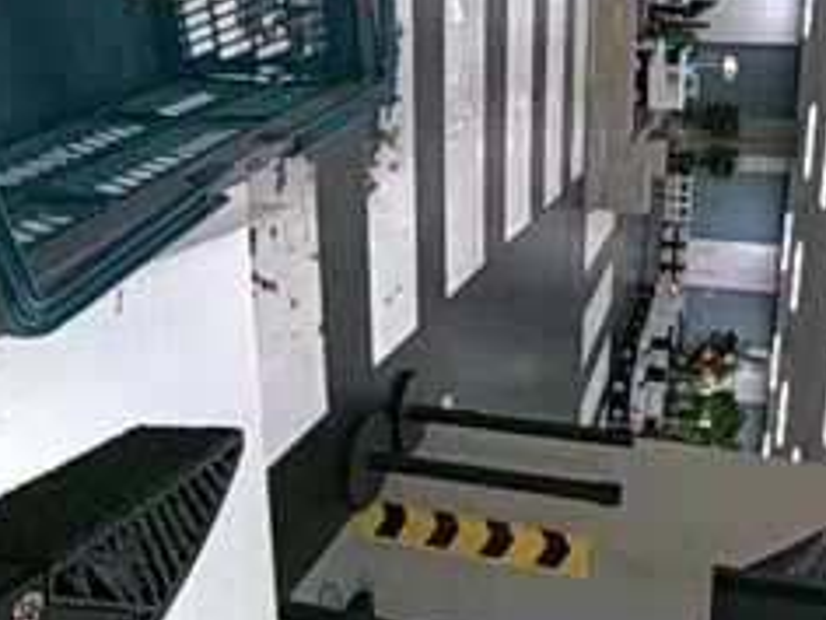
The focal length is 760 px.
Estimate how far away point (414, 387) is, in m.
3.043
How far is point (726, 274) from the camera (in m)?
14.373
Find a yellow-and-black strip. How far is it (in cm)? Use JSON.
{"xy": [470, 537], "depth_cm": 252.1}
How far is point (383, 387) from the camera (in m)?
2.744
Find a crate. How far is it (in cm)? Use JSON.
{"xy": [103, 99], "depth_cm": 45.0}
